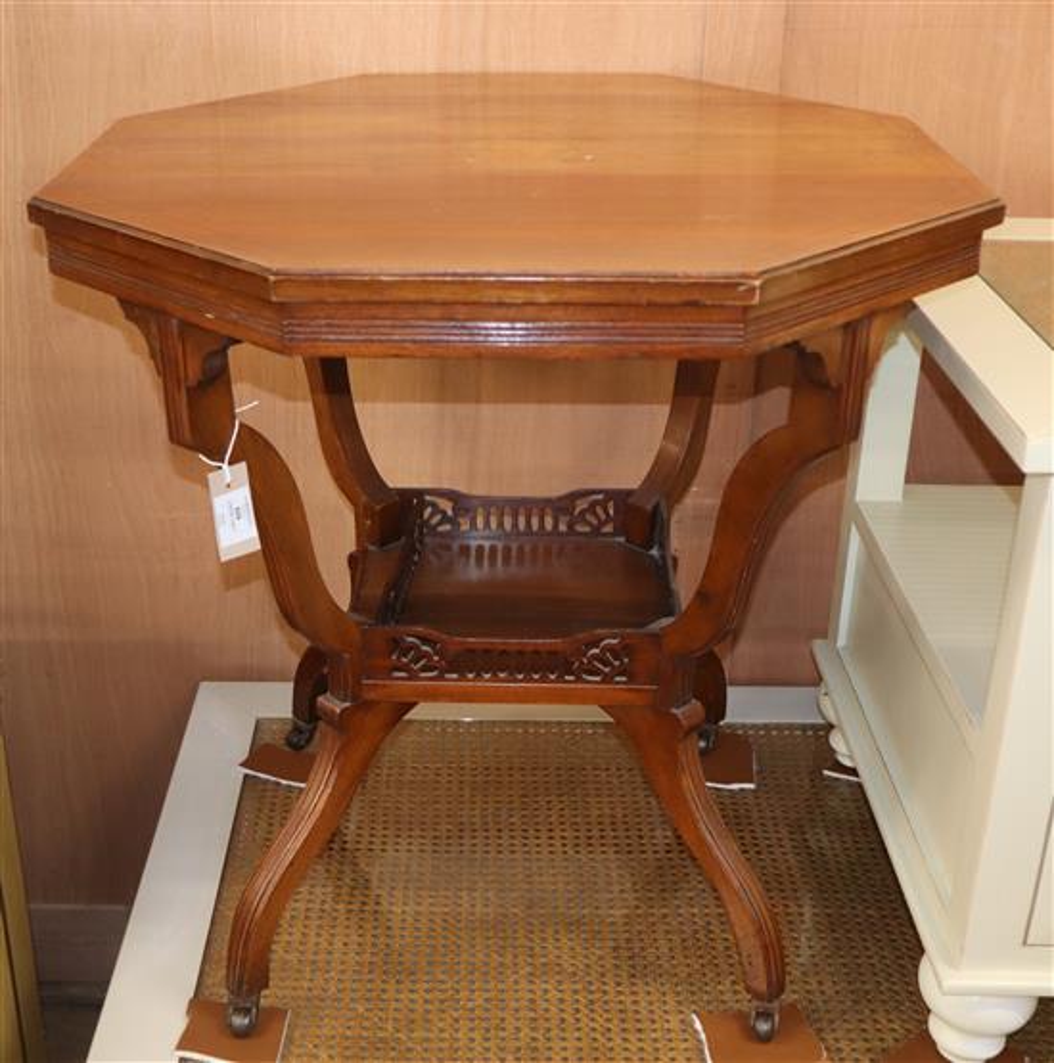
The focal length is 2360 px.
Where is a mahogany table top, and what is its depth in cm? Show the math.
Location: (522, 198)
Endpoints: (39, 198), (997, 205)
Size in the image = √((997 - 39)² + (205 - 198)²) = 958 px
True size ≈ 77.6 cm
Depth = focal length × true size / size in the image = 2360 × 77.6 / 958 = 191.2 cm
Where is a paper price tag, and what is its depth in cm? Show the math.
Location: (234, 512)
Endpoints: (230, 466), (238, 556)
Size in the image = √((238 - 230)² + (556 - 466)²) = 90 px
True size ≈ 7.7 cm
Depth = focal length × true size / size in the image = 2360 × 7.7 / 90 = 201.9 cm
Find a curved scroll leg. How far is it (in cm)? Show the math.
Location: (708, 843)
Endpoints: (650, 709), (773, 1035)
Size in the image = √((773 - 650)² + (1035 - 709)²) = 348 px
True size ≈ 31.6 cm
Depth = focal length × true size / size in the image = 2360 × 31.6 / 348 = 214.3 cm
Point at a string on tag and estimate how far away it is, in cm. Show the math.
Location: (230, 443)
Endpoints: (225, 483), (255, 399)
Size in the image = √((255 - 225)² + (483 - 399)²) = 89 px
True size ≈ 7.5 cm
Depth = focal length × true size / size in the image = 2360 × 7.5 / 89 = 198.9 cm
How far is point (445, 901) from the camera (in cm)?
236.4
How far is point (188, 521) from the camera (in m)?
2.70
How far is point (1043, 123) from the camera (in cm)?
249.4
